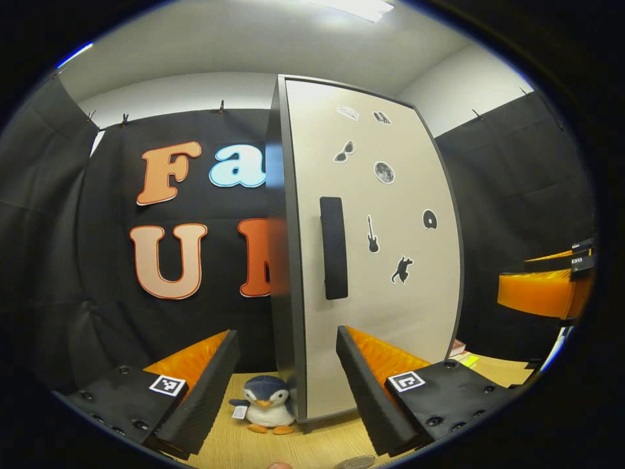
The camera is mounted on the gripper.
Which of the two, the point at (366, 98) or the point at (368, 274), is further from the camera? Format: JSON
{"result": "point at (366, 98)"}
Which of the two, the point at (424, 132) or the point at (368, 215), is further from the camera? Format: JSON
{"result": "point at (424, 132)"}
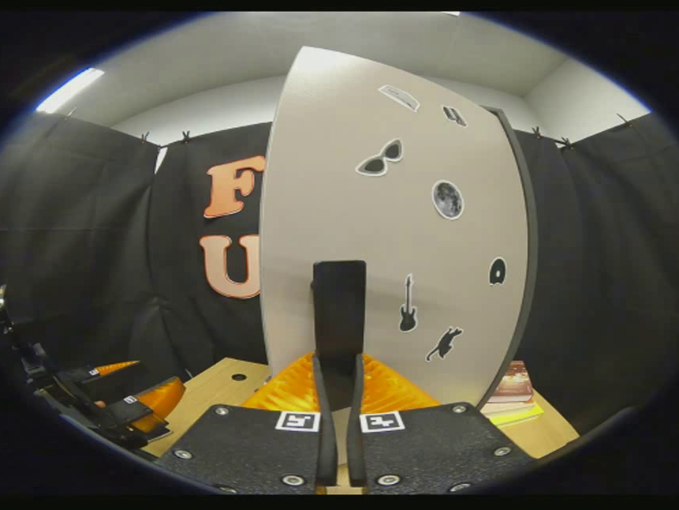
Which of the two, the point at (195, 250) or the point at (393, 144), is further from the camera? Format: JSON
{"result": "point at (195, 250)"}
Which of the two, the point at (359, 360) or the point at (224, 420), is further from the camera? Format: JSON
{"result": "point at (359, 360)"}
